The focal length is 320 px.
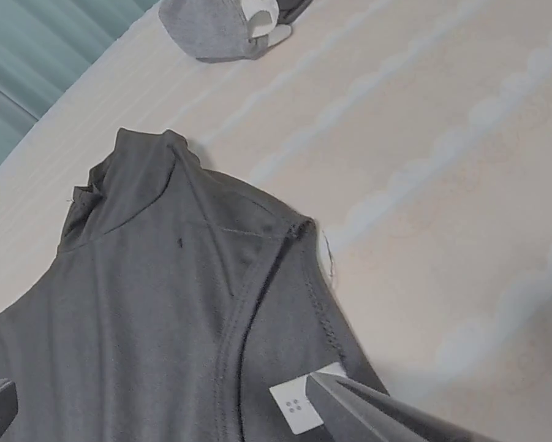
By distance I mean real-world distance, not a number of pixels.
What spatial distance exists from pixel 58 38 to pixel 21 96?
1.224 feet

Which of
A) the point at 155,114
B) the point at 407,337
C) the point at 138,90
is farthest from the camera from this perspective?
the point at 138,90

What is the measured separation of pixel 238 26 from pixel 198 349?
0.288 meters

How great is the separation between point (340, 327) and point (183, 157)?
16.0 centimetres

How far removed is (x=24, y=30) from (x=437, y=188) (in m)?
1.691

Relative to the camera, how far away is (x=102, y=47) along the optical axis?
4.060 feet

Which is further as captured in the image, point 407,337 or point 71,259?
point 71,259

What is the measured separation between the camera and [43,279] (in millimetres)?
269

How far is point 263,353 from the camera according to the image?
0.490 ft

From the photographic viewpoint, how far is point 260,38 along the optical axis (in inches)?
11.60

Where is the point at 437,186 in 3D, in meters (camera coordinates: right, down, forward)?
(0.080, -0.016, 0.159)

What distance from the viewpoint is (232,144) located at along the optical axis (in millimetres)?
251

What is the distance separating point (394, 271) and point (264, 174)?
4.18 inches

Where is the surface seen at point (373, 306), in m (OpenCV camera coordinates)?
(0.044, 0.036, 0.143)

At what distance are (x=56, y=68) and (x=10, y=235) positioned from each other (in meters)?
1.225

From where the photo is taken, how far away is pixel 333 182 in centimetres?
18.8

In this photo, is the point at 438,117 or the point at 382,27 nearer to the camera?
the point at 438,117

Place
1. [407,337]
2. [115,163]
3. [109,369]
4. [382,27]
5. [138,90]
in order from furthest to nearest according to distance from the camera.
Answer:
[138,90]
[115,163]
[382,27]
[109,369]
[407,337]

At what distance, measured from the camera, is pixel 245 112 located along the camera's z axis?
26.8cm

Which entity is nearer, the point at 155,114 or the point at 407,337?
the point at 407,337

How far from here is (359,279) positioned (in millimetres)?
152

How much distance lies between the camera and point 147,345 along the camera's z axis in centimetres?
17.5

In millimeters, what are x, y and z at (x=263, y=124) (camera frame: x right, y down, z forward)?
(-7, -75, 247)
